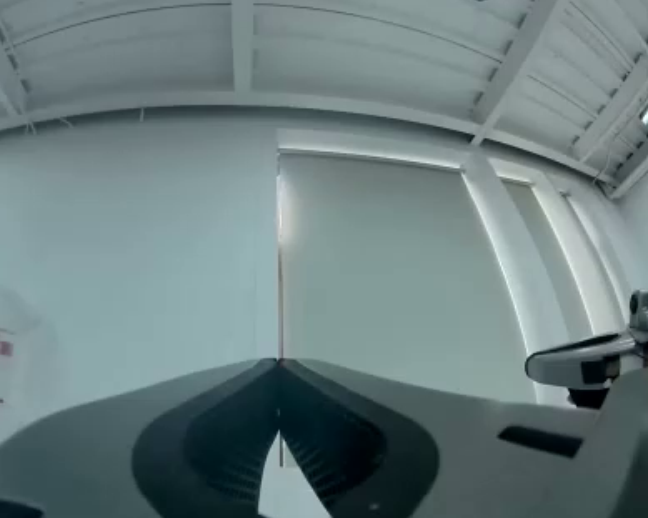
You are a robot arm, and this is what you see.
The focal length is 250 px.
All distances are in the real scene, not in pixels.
The segment joining the point at (75,209) and the point at (335,17) has a length of 1892 mm.
Relative to the camera, the point at (220,45) sits at a depth of 1166 mm.
The camera sees the point at (75,209) at a depth of 948 mm.
The point at (245,317) sits 941 mm from the camera.
Measured point to point, the point at (497,237) and the point at (382,229) are 914 mm apart.
